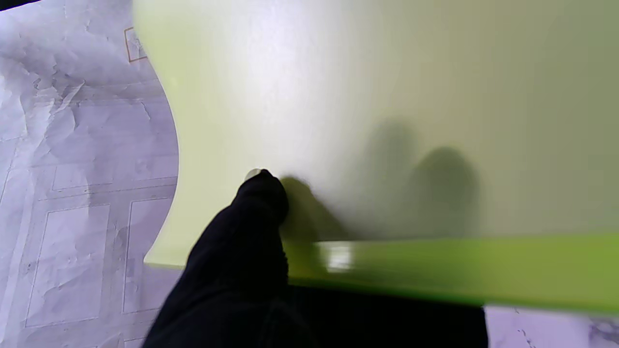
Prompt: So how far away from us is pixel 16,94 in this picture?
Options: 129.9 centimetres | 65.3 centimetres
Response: 65.3 centimetres

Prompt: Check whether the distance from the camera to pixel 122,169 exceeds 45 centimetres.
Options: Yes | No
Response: Yes

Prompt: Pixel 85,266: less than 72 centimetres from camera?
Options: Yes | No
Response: Yes

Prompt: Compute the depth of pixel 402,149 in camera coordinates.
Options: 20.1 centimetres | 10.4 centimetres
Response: 10.4 centimetres

